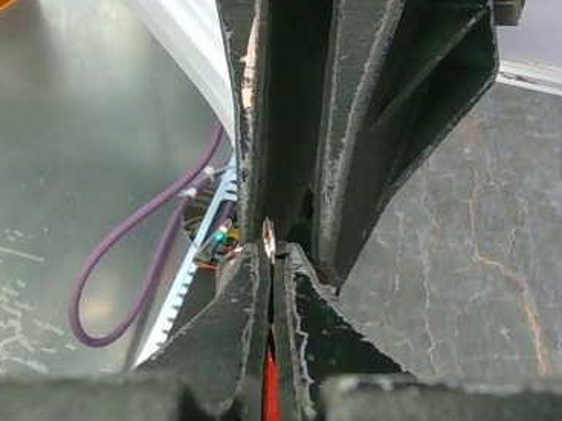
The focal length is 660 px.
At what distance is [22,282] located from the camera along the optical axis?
0.546 metres

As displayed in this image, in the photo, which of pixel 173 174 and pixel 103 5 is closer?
pixel 173 174

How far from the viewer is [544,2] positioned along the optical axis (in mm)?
661

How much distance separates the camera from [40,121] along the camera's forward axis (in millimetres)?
638

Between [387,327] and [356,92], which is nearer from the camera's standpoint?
[356,92]

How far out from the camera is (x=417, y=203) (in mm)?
583

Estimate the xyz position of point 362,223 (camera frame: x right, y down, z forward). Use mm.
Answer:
(20, 3, 162)

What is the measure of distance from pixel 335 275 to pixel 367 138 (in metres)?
0.034

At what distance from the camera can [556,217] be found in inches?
22.53

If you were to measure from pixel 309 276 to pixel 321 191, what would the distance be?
0.107ft

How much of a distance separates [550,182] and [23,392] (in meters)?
0.616

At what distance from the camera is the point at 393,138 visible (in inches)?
6.64

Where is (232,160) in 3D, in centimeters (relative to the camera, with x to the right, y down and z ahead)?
(-4.4, -4.6, 60.8)

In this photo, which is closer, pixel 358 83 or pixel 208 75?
pixel 358 83

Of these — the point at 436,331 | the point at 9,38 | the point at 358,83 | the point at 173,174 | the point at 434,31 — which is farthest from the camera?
the point at 9,38

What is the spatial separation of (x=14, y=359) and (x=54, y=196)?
0.151 m

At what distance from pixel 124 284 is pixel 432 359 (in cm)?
25.3

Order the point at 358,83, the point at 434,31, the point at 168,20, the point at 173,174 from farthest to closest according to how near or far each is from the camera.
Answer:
the point at 173,174, the point at 168,20, the point at 434,31, the point at 358,83

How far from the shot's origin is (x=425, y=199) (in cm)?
58.5

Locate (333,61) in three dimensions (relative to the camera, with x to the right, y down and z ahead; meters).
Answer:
(0.012, -0.033, 0.144)

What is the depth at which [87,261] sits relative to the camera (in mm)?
552

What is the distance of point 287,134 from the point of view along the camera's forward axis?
0.164 metres

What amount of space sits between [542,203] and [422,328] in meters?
0.165
